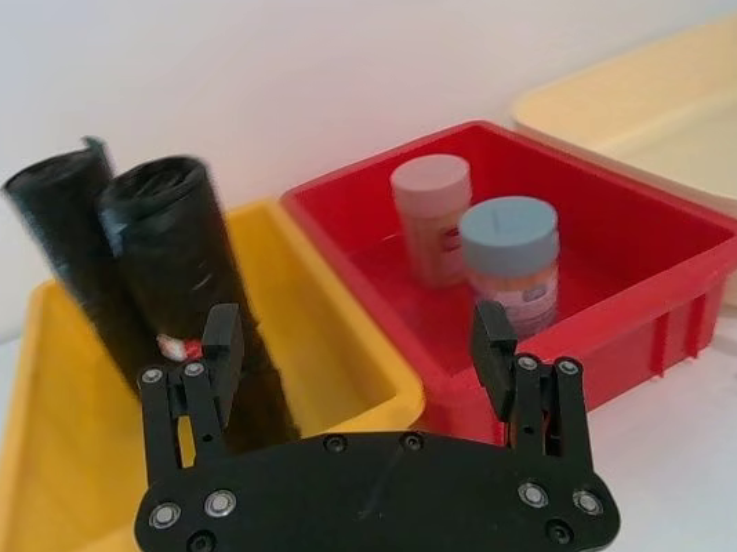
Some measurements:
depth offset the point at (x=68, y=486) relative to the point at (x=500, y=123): -28.1 cm.
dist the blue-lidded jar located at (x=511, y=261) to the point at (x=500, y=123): 29.5 cm.
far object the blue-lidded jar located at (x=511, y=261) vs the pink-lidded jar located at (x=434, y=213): The pink-lidded jar.
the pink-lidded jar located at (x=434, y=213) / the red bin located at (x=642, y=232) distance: 13.5 cm.
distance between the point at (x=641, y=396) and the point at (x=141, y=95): 39.7 cm.
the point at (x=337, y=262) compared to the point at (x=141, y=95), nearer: The point at (x=337, y=262).
